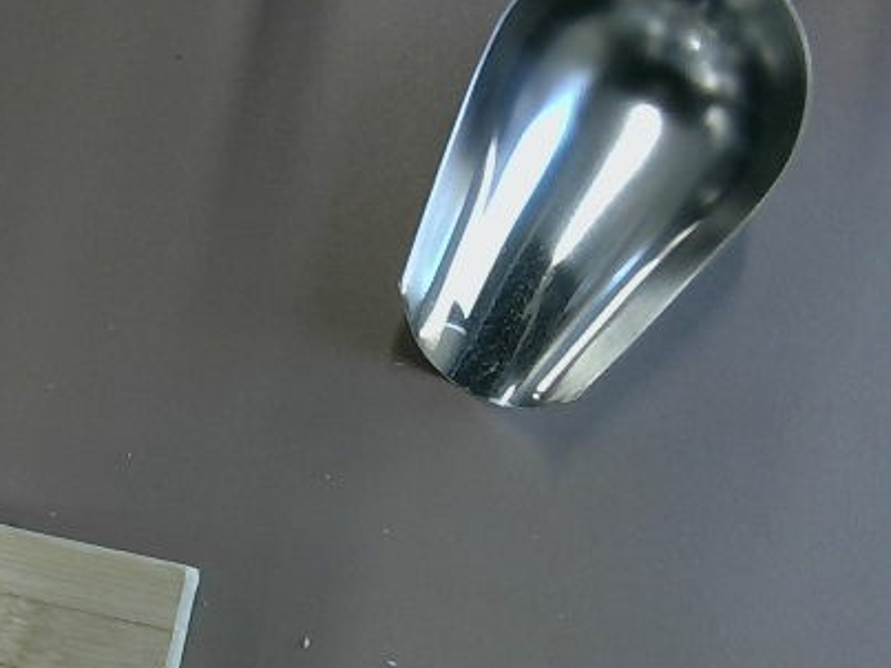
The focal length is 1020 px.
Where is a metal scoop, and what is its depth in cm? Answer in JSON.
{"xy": [631, 122], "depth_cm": 32.6}
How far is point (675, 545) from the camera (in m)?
0.336
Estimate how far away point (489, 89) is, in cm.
31.5
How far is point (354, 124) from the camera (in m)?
0.350
